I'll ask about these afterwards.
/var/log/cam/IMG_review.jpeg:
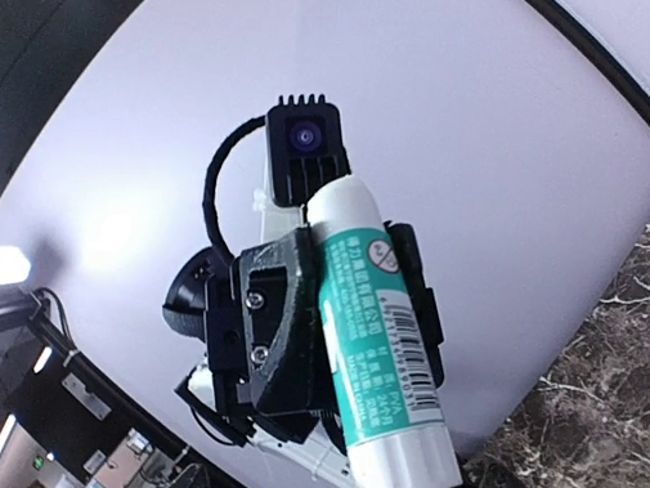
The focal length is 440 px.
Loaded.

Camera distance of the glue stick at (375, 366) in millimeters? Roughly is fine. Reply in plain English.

It's 92 millimeters away.

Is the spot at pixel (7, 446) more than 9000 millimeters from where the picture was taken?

no

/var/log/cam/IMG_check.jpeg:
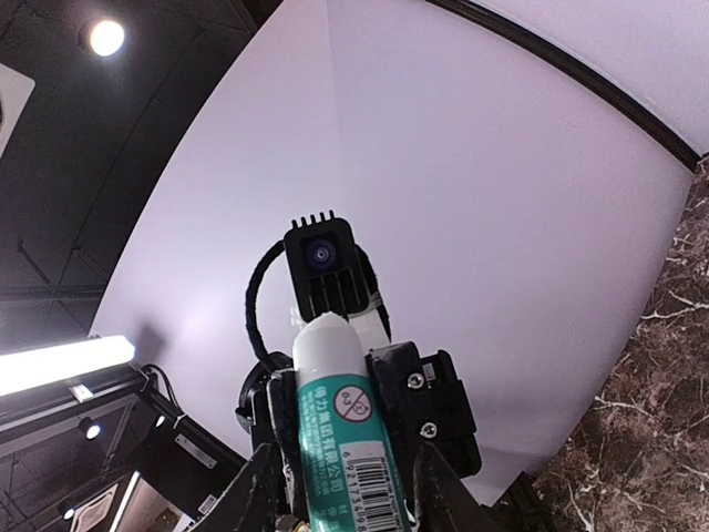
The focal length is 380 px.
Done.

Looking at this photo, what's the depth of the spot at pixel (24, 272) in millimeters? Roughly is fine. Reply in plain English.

Maybe 2081 millimeters.

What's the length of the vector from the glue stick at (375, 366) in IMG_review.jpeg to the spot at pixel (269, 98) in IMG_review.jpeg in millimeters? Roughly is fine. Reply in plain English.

I'd say 637 millimeters.

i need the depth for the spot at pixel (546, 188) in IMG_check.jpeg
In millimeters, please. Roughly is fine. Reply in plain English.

It's roughly 601 millimeters from the lens.

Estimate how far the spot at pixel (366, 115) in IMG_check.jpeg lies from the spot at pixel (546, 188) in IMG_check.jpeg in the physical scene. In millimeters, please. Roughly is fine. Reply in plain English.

Estimated: 352 millimeters.

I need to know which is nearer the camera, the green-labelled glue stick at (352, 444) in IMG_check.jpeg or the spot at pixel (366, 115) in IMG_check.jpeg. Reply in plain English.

The green-labelled glue stick at (352, 444) in IMG_check.jpeg, by the look of it.

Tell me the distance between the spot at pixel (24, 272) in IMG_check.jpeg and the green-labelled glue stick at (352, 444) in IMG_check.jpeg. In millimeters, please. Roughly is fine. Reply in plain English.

It comes to 3062 millimeters.

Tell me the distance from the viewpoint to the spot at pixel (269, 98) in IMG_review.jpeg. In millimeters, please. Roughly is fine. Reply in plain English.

667 millimeters, roughly.

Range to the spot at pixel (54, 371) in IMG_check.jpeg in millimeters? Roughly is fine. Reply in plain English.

I'd estimate 455 millimeters.

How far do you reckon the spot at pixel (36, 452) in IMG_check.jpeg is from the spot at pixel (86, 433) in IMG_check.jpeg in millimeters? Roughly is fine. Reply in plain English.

About 623 millimeters.

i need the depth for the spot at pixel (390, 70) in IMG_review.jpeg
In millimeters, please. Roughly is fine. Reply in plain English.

The depth is 667 millimeters.

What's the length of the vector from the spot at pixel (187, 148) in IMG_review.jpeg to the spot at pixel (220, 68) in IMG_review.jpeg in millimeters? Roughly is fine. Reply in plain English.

roughly 141 millimeters

